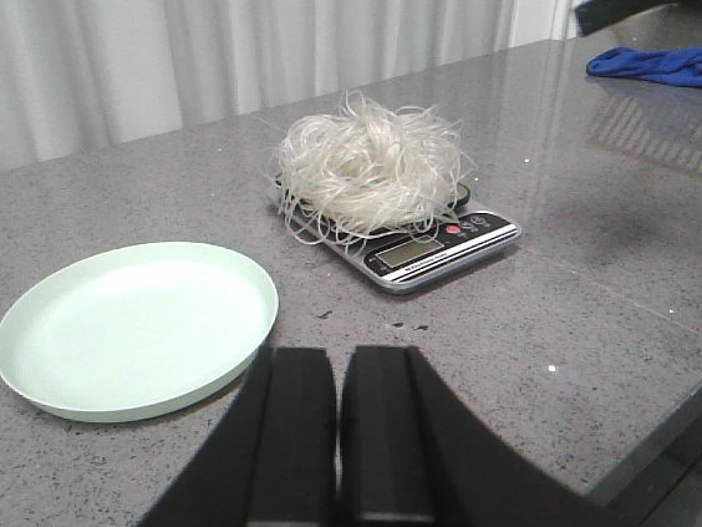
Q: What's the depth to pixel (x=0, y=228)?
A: 57.0cm
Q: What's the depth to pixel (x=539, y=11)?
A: 112.6cm
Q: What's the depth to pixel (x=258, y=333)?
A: 42.2cm
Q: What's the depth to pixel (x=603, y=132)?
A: 75.6cm
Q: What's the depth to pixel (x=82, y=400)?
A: 37.2cm
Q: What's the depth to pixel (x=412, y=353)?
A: 11.3cm
